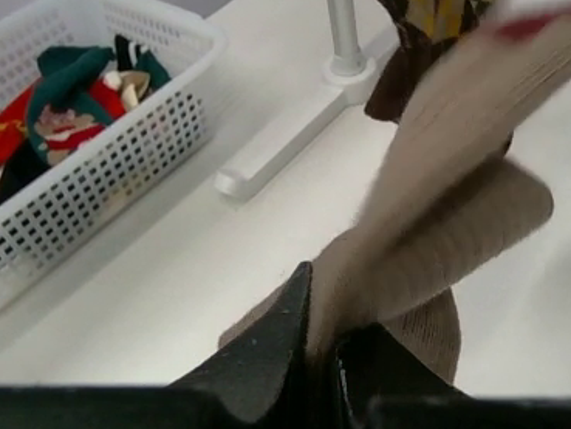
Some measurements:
- Is the surface at column 543, row 339 in excess of 20 centimetres from the lens?
= Yes
- The surface at column 520, row 372 is it farther from camera than the surface at column 90, row 319?
= No
- How far into the scene is the surface at column 188, row 290, counting from the camera? Give it in centimetres. Roughly is fine. Digits only.
= 49
- At what distance from the camera does the surface at column 163, row 102 appear? Give it in centimetres. Roughly is fine. Digits only.
= 49
